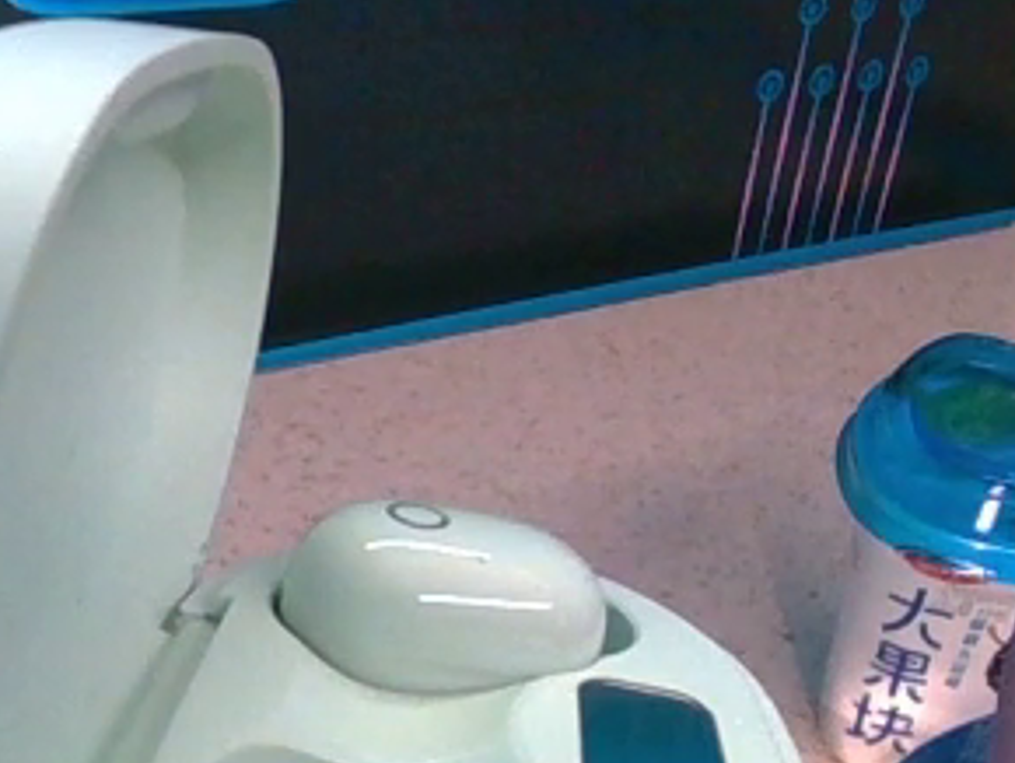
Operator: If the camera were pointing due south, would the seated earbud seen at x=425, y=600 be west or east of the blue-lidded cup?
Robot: East.
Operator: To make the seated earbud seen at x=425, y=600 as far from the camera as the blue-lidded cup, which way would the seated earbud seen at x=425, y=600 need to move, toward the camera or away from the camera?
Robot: Away from the camera.
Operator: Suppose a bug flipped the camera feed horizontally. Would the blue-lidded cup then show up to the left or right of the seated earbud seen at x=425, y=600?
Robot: Left.
